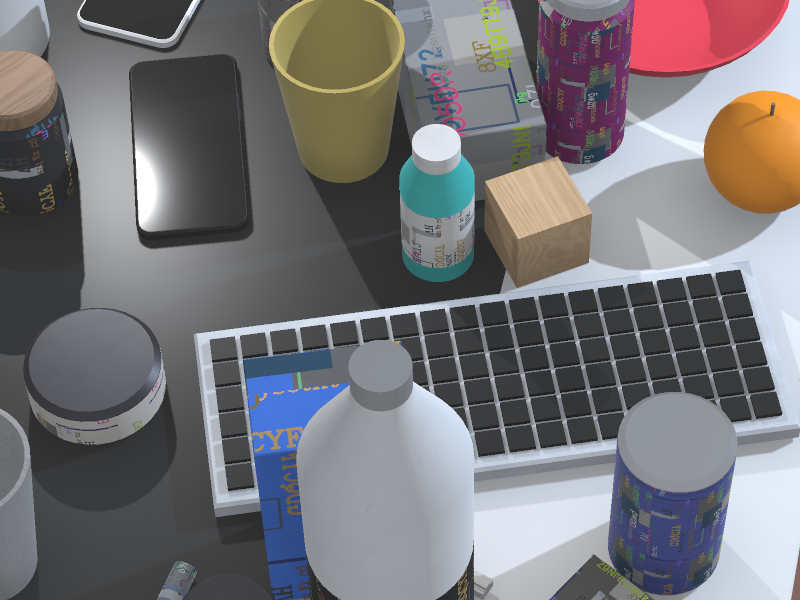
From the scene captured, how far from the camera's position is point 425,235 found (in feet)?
4.878

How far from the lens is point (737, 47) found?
1.617 m

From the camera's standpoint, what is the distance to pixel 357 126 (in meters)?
1.519

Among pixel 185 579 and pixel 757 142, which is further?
pixel 757 142

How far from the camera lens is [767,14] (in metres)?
1.624

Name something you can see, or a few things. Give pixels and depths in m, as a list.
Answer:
- phone (188, 147): 1.586 m
- can (94, 376): 1.443 m

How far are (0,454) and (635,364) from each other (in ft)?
1.283

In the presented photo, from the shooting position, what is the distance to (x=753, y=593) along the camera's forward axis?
1.383m

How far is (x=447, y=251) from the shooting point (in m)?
1.499

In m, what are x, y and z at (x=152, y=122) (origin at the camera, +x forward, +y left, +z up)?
(1.599, 0.167, 0.120)

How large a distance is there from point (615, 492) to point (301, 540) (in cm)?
18.0

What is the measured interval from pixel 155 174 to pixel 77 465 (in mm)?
226

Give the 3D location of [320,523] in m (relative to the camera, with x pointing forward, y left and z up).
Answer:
(1.162, 0.039, -0.110)

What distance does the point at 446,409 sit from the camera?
1163 mm

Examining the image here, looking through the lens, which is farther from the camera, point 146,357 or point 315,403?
point 146,357

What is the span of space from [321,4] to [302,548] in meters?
0.391

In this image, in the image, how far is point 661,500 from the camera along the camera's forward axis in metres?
1.298
